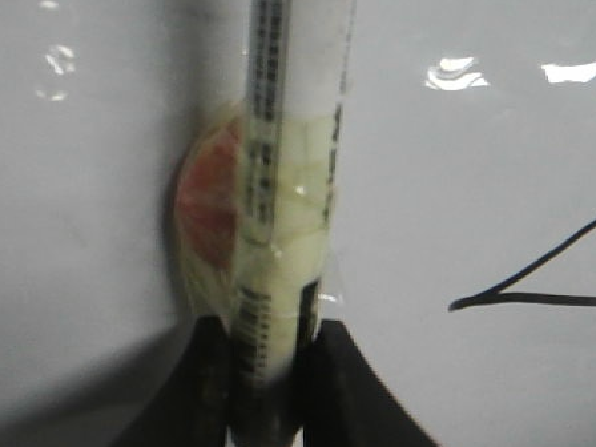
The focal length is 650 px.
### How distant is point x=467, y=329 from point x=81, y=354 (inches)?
approx. 3.5 inches

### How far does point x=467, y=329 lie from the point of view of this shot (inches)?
approx. 6.4 inches

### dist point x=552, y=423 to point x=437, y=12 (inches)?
approx. 4.7 inches

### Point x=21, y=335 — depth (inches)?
approx. 4.8 inches

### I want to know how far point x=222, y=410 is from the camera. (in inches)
approx. 3.4 inches

